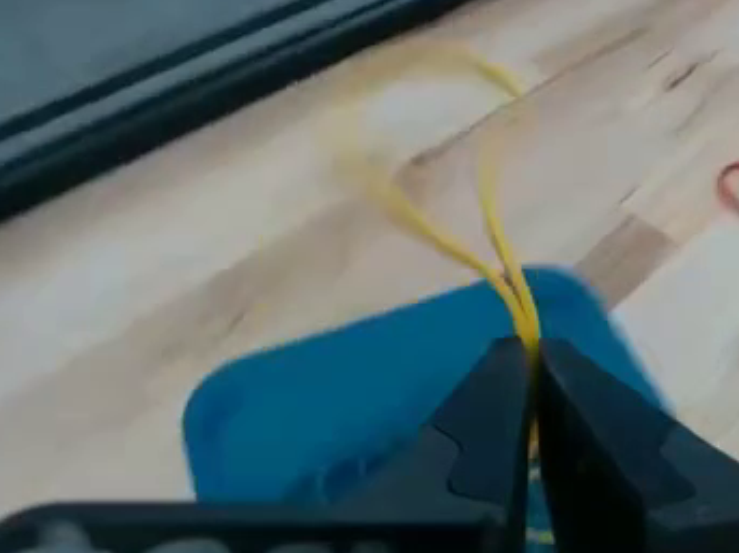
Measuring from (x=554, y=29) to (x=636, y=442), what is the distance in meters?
0.412

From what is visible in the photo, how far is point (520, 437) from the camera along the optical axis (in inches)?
2.81

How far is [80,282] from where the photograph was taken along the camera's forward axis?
0.326 m

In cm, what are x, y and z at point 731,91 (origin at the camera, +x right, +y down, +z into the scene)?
(21.0, -10.8, 37.6)

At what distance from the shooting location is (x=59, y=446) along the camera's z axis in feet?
0.902

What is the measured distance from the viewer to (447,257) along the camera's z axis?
0.316m

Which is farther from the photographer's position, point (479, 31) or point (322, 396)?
point (479, 31)

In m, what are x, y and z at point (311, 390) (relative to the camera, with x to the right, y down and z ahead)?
(-0.017, 0.036, 0.230)

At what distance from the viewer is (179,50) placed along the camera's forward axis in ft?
6.545

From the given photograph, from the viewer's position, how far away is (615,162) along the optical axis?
1.138 ft

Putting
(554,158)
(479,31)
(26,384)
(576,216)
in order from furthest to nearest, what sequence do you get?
(479,31) → (554,158) → (576,216) → (26,384)

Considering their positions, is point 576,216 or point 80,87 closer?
point 576,216

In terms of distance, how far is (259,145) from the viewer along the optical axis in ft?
1.235

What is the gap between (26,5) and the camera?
7.250ft

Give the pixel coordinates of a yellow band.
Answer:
(436, 179)

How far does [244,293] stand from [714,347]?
0.656 feet

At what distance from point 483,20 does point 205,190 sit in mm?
213

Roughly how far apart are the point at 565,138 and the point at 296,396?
21.6 centimetres
